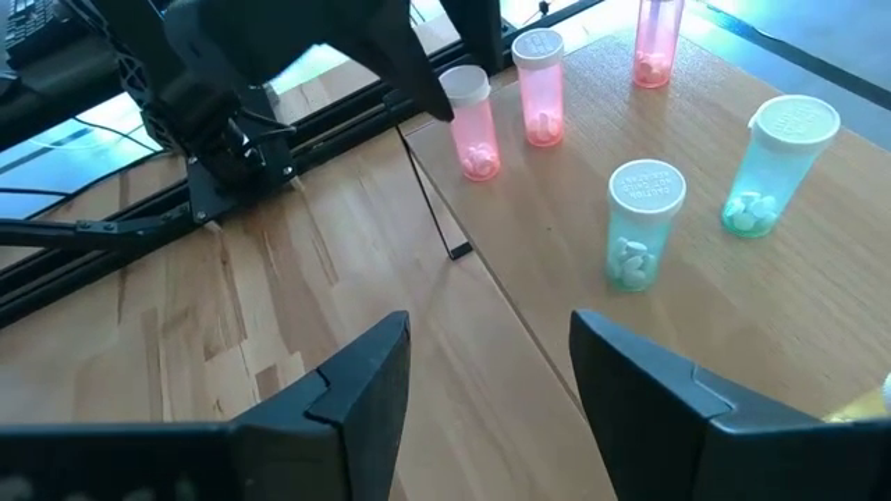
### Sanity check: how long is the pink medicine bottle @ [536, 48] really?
64 millimetres

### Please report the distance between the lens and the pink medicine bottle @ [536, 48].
227 millimetres

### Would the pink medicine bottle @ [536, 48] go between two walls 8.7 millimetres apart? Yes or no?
No

